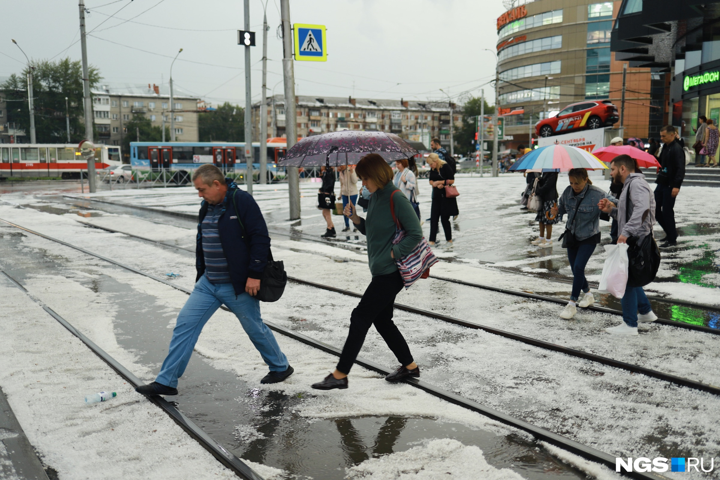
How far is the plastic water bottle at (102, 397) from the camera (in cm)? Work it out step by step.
Opposite edges: (84, 399), (116, 394)
Actual size ≈ 23.3 cm
Size in the image = √((116 − 84)² + (399 − 394)²) = 32 px
Focal length ≈ 580 px
Distance = focal length × actual size / size in the image = 580 × 23.3 / 32 = 422.3 cm
